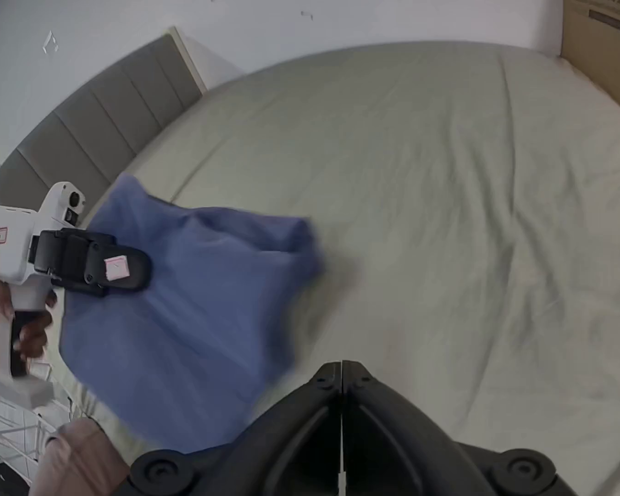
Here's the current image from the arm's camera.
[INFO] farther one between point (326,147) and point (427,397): Point (326,147).
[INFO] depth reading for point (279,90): 59.9 cm.
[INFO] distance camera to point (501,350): 13.6 cm.
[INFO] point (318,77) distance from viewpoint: 57.4 cm.
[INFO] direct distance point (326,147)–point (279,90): 39.0 cm.
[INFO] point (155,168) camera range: 56.4 cm.
